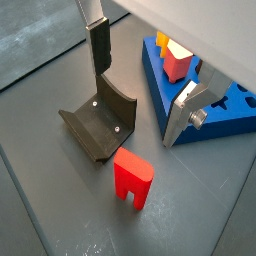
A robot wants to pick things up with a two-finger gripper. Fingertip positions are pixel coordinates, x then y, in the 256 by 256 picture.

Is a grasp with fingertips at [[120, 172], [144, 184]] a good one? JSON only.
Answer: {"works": false, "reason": "too_narrow"}

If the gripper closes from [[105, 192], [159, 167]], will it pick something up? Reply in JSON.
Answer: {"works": true}

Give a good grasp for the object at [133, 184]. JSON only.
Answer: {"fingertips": [[124, 208], [140, 151]]}

